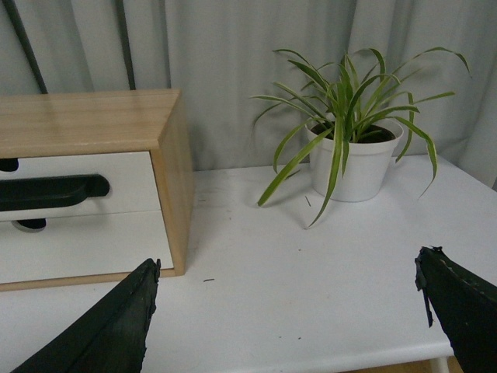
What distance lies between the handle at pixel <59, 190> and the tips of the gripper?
12.3 inches
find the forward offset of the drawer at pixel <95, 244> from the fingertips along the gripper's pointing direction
9.2 inches
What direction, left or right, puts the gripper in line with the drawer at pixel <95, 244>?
left
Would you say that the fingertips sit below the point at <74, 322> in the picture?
no
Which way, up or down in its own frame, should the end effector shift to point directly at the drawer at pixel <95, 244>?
down
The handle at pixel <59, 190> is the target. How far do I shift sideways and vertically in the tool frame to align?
8.4 inches to the left, then 3.8 inches down
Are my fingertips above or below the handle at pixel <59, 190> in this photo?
below
